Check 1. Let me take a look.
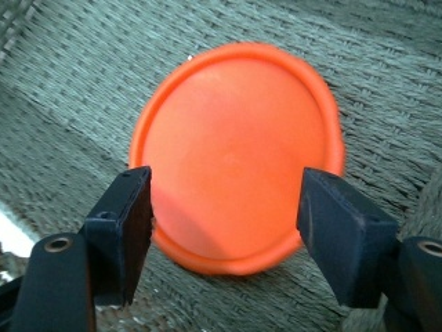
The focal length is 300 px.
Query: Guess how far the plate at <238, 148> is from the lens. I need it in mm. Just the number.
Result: 199
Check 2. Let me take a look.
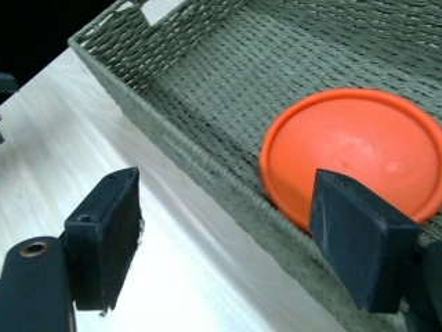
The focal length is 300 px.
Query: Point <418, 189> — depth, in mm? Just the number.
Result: 245
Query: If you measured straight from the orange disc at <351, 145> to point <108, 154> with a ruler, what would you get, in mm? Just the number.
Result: 277
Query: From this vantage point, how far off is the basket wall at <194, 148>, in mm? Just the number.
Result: 194
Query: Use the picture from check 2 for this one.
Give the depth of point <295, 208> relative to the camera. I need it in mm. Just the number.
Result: 259
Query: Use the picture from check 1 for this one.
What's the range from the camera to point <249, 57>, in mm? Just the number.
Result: 208
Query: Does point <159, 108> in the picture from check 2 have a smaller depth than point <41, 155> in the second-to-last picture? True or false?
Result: false
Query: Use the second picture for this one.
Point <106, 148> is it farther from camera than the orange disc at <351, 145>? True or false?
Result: true
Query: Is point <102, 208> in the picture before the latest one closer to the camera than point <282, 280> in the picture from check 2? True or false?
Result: true
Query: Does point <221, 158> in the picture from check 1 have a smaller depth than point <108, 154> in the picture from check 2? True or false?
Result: true
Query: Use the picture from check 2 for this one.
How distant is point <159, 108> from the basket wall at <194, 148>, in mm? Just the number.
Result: 205
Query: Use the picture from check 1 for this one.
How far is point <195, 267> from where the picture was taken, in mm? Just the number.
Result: 191
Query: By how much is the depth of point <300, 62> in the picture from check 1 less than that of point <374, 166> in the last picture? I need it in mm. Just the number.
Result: 67
